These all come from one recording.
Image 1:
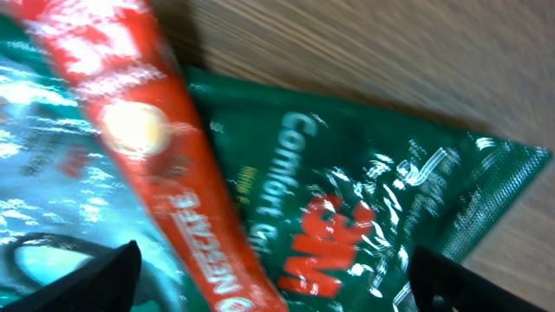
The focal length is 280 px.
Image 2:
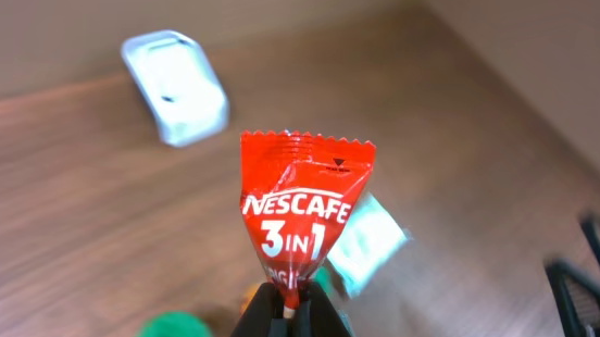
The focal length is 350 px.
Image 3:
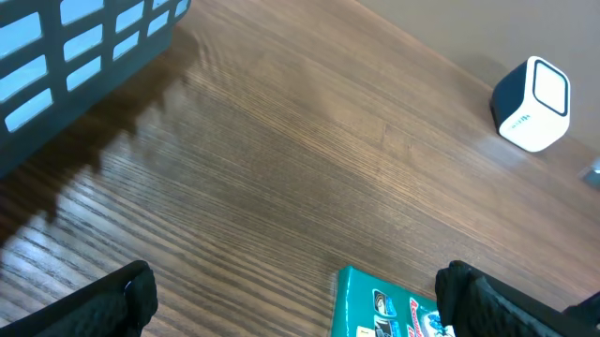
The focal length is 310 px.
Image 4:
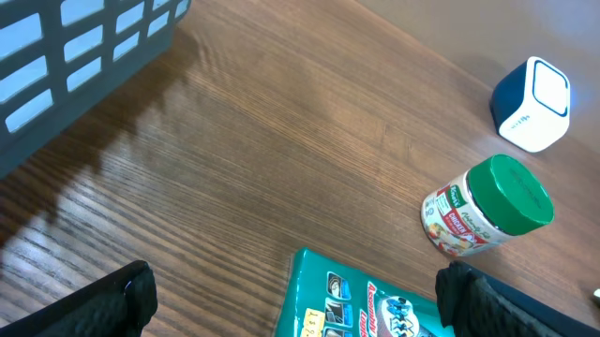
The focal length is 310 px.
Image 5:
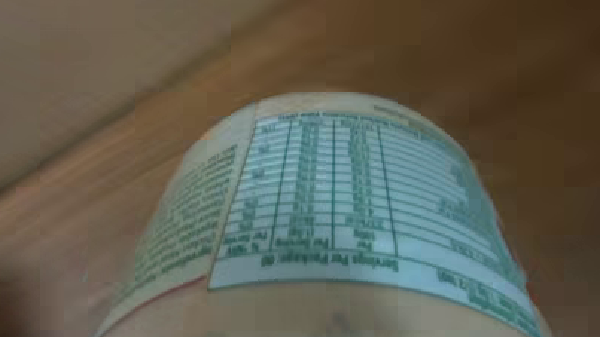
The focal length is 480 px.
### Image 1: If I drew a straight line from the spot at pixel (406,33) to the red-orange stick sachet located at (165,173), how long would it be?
0.104 metres

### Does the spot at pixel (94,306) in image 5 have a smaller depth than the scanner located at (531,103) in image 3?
Yes

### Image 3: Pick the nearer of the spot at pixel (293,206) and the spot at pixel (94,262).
The spot at pixel (94,262)

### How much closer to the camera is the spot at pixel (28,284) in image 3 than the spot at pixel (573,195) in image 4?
0.319 metres

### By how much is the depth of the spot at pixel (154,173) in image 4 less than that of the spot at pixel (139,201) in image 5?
0.055 metres

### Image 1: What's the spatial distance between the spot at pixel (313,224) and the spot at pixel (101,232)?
0.089 metres

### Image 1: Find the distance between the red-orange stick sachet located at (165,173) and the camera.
0.098 metres

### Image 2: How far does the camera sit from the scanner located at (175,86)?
0.449 metres

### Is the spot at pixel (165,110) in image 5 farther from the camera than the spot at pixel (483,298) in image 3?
Yes

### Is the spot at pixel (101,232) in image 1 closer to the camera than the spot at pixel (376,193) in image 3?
Yes

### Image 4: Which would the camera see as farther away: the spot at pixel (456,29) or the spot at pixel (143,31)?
The spot at pixel (456,29)

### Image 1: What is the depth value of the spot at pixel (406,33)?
0.107 metres

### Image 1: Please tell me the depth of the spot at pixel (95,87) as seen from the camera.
0.085 metres

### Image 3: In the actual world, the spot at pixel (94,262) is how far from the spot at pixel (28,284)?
0.028 metres

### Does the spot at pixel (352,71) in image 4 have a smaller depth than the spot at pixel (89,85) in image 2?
Yes

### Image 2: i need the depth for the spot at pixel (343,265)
0.441 metres

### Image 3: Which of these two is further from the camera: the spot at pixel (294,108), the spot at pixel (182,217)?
The spot at pixel (294,108)

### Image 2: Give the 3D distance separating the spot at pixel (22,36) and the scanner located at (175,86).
0.178 metres

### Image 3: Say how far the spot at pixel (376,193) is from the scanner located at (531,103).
0.323 metres

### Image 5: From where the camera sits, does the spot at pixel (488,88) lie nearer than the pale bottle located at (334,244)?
No

